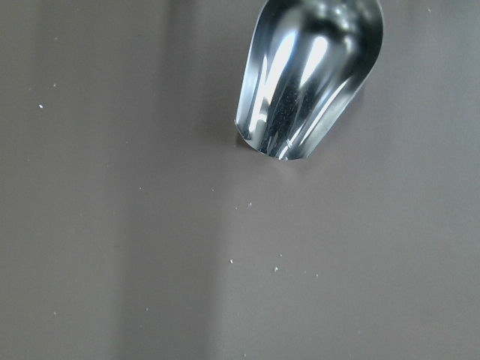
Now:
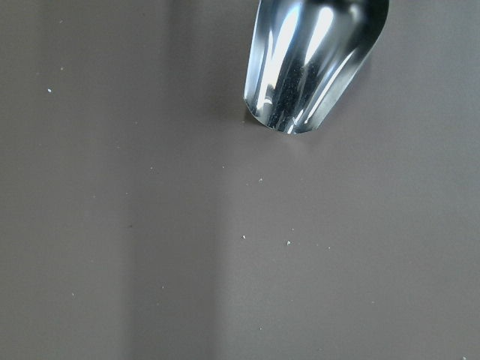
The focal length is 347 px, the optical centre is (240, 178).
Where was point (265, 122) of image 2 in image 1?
[256, 147]
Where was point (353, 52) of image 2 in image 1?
[346, 81]
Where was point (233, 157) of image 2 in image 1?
[224, 180]
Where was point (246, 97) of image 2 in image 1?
[238, 122]
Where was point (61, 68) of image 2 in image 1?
[54, 84]
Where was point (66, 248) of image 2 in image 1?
[50, 266]
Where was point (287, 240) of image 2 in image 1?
[275, 266]
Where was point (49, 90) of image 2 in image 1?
[41, 106]
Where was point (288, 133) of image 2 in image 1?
[279, 158]
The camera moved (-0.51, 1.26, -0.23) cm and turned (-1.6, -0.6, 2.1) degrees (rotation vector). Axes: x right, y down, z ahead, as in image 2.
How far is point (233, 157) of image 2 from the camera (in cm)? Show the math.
Same point in image 1: (224, 180)
Lens distortion: small
With the camera's turn undone = (224, 180) rotated by (1.6, 0.6, -2.1) degrees = (228, 171)
Shift in y = 171 - 157 = 14 px
Pixels from centre = 171 - 178 = -7 px
Depth = (focal length * move down - pixels from centre * move ahead) / shift = (347 * 1.26 - (-7) * (-0.23)) / 14 = (437.22 - 1.61) / 14 = 435.61 / 14 = 31.1 cm
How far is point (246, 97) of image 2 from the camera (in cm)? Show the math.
Same point in image 1: (238, 122)
Lens distortion: small
With the camera's turn undone = (238, 122) rotated by (1.6, 0.6, -2.1) degrees = (239, 112)
Shift in y = 112 - 97 = 15 px
Pixels from centre = 112 - 178 = -66 px
Depth = (focal length * move down - pixels from centre * move ahead) / shift = (347 * 1.26 - (-66) * (-0.23)) / 15 = (437.22 - 15.18) / 15 = 422.04 / 15 = 28.1 cm
